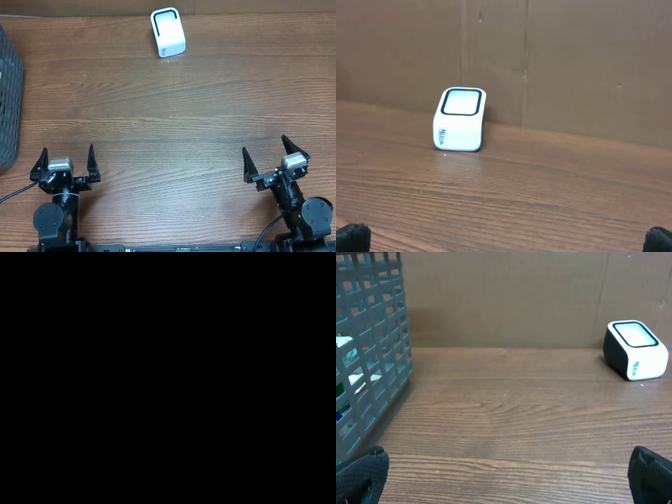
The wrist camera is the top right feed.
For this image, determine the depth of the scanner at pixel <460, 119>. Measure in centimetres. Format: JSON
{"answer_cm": 52.3}
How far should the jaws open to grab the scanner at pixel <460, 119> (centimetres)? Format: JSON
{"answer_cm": 9.3}
